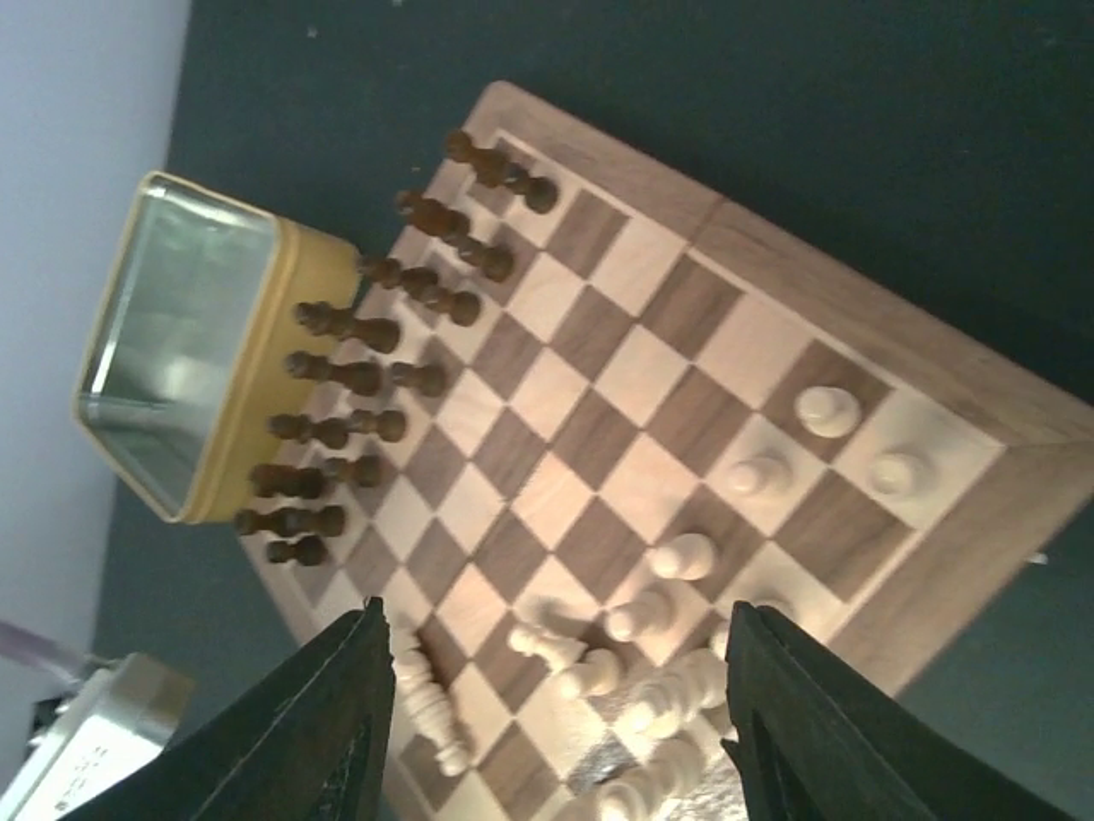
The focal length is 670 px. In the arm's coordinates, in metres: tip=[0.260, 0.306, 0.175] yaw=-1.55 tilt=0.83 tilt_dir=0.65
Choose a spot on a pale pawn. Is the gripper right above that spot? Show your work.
Pale pawn: pixel (686, 560)
Where the gripper would land: (800, 585)
Error right in the image: about -0.032 m
Error up in the image: about 0.008 m
Image right, in the arm's axes = (cos(yaw), sin(yaw)) = (cos(-1.55), sin(-1.55)) = (0.021, -1.000)
Image up, in the arm's axes = (-sin(yaw), cos(yaw)) = (1.000, 0.021)
Move = error right * image right + error up * image up = -0.032 * (0.021, -1.000) + 0.008 * (1.000, 0.021) = (0.007, 0.032) m
Goal = tip + move = (0.260, 0.306) + (0.007, 0.032) = (0.267, 0.338) m
Distance to move = sqrt(0.007^2 + 0.032^2) = 0.033 m
Lined up (within 0.02 m)? 0.033 >= 0.02, so no
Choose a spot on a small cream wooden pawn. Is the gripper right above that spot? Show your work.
Small cream wooden pawn: pixel (646, 614)
Where the gripper would land: (800, 585)
Error right in the image: about -0.048 m
Error up in the image: about -0.010 m
Image right, in the arm's axes = (cos(yaw), sin(yaw)) = (cos(-1.55), sin(-1.55)) = (0.021, -1.000)
Image up, in the arm's axes = (-sin(yaw), cos(yaw)) = (1.000, 0.021)
Move = error right * image right + error up * image up = -0.048 * (0.021, -1.000) + (-0.010) * (1.000, 0.021) = (-0.011, 0.048) m
Goal = tip + move = (0.260, 0.306) + (-0.011, 0.048) = (0.249, 0.354) m
Distance to move = sqrt((-0.011)^2 + 0.048^2) = 0.049 m
Lined up (within 0.02 m)? 0.049 >= 0.02, so no
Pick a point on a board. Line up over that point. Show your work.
Board: pixel (646, 346)
Where the gripper would land: (800, 585)
Error right in the image: about -0.049 m
Error up in the image: about 0.086 m
Image right, in the arm's axes = (cos(yaw), sin(yaw)) = (cos(-1.55), sin(-1.55)) = (0.021, -1.000)
Image up, in the arm's axes = (-sin(yaw), cos(yaw)) = (1.000, 0.021)
Move = error right * image right + error up * image up = -0.049 * (0.021, -1.000) + 0.086 * (1.000, 0.021) = (0.085, 0.051) m
Goal = tip + move = (0.260, 0.306) + (0.085, 0.051) = (0.345, 0.357) m
Distance to move = sqrt(0.085^2 + 0.051^2) = 0.099 m
Lined up before the move (within 0.02 m)? 0.099 >= 0.02, so no
